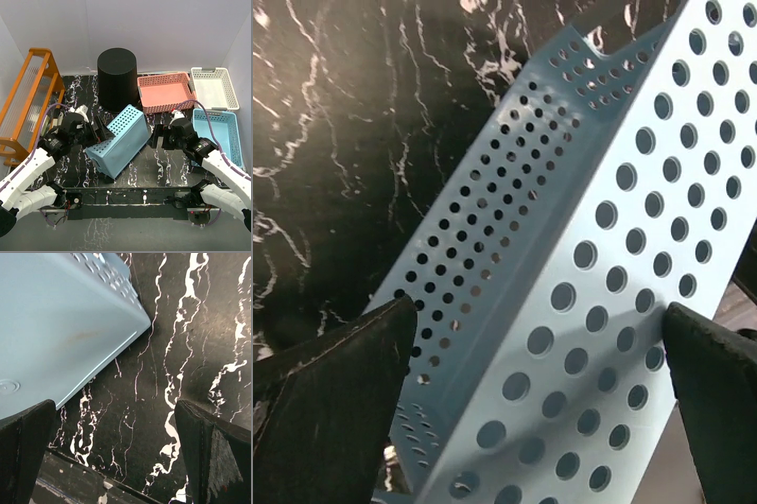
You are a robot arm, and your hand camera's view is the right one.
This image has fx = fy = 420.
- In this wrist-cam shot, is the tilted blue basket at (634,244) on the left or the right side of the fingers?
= right
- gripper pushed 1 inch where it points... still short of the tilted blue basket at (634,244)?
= no
